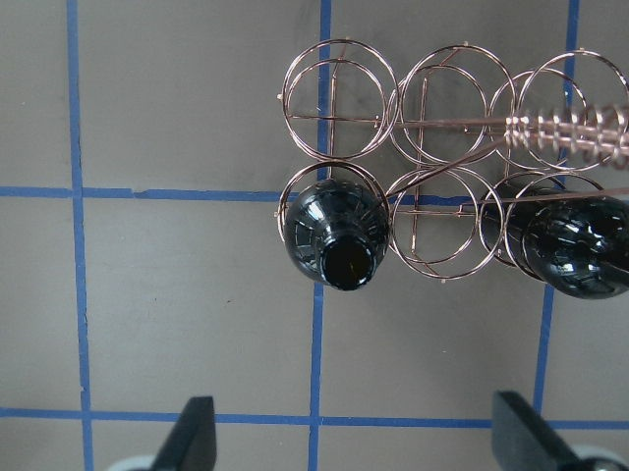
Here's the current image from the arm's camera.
Camera-wise, the spot at pixel <285, 373> or the spot at pixel <507, 230>, which is closer? Answer: The spot at pixel <507, 230>.
What's the straight distance from the spot at pixel <72, 96> over to the spot at pixel <222, 173>? Roughly is fine. Answer: Approx. 16cm.
what is distance of the spot at pixel <33, 353> to the camera
Roughly is fine. Answer: Approx. 48cm.
Say the depth of the spot at pixel <370, 67>. Roughly is fine. Answer: Approx. 44cm.
Straight-line distance, the spot at pixel <507, 230> to the spot at pixel <33, 353>? Roughly is fine. Answer: Approx. 48cm.
What distance is the spot at pixel <222, 173> from the camera at? Roughly is fine. Answer: Approx. 45cm.
What's the range from the camera to the spot at pixel <72, 96>? Roughly is fine. Answer: Approx. 44cm.
How far from the camera would you say the spot at pixel <564, 32> is? Roughly is fine. Answer: Approx. 43cm.
